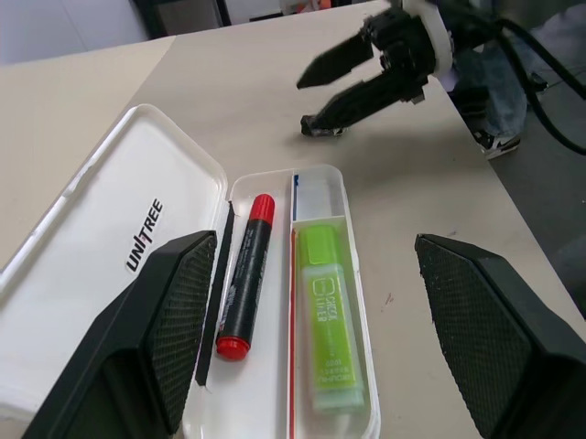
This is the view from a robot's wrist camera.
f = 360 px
Does the green highlighter have a width larger than 1.4 cm? Yes or no?

Yes.

Please work out how wide the red marker is. Roughly is fine.

2 cm.

Roughly how far is the red marker at column 236, row 325 from the green highlighter at column 334, row 366 in the actual scene? Roughly is fine.

6 cm.

